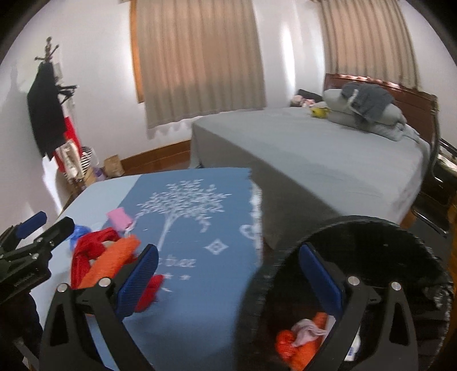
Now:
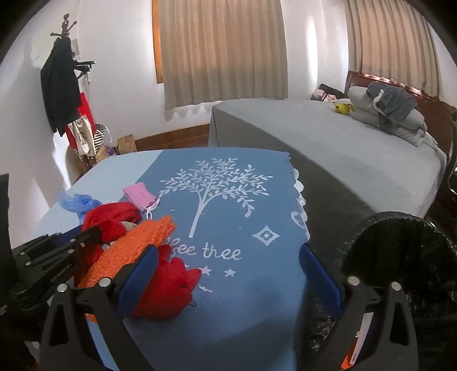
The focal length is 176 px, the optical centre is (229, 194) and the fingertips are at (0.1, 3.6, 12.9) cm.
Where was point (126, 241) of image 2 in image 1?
[107, 255]
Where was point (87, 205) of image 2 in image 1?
[75, 232]
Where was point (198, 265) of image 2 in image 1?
[162, 272]
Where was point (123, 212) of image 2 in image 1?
[106, 234]
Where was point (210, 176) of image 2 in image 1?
[177, 198]
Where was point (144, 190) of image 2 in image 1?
[124, 214]
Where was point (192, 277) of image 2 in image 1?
[156, 281]
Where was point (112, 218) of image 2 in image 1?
[95, 240]
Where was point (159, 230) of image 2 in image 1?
[128, 247]
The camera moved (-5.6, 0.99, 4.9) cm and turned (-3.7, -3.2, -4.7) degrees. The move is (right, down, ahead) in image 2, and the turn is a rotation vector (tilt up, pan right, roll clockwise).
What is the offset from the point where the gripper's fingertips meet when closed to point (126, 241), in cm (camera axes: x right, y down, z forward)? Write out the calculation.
Same point in image 1: (107, 255)
Lens distortion: too large to triangulate
Depth by eye ≈ 14.7 cm
Right of the camera ≈ -10.1 cm
Down from the camera ≈ 4.6 cm
Offset = (right, down, depth) - fingertips = (-10.1, 4.6, 14.7) - (0.1, 3.6, 12.9) = (-10.2, 1.0, 1.8) cm
Between the fingers? no
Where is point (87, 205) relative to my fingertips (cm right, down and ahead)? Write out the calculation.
Same point in image 1: (75, 232)
Lens distortion: too large to triangulate
Depth by eye ≈ 19.5 cm
Right of the camera ≈ -20.7 cm
Down from the camera ≈ 1.5 cm
Offset = (right, down, depth) - fingertips = (-20.7, 1.5, 19.5) - (0.1, 3.6, 12.9) = (-20.8, -2.1, 6.6) cm
Between the fingers? no
